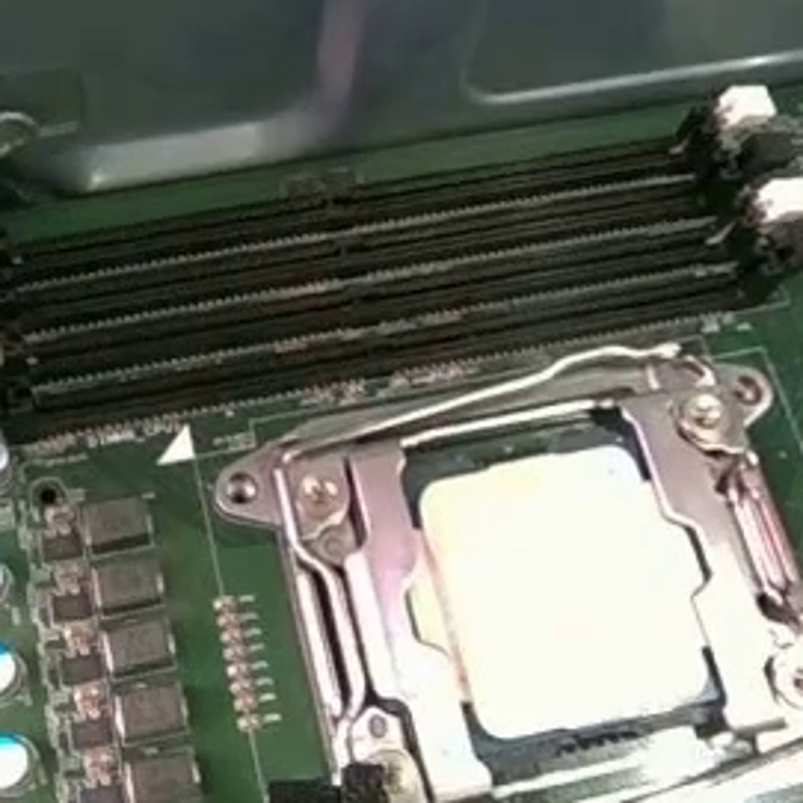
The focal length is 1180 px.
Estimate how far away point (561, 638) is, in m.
0.187
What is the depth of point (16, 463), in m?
0.202
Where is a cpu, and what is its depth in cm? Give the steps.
Location: (564, 591)
Endpoints: (420, 616), (697, 565)
Apparent size = sqrt((697 - 420)**2 + (616 - 565)**2) = 282 px
Real size ~ 4.7 cm
Distance from the camera = focal length * real size / apparent size = 1180 * 4.7 / 282 = 19.7 cm
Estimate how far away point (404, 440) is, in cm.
20.2
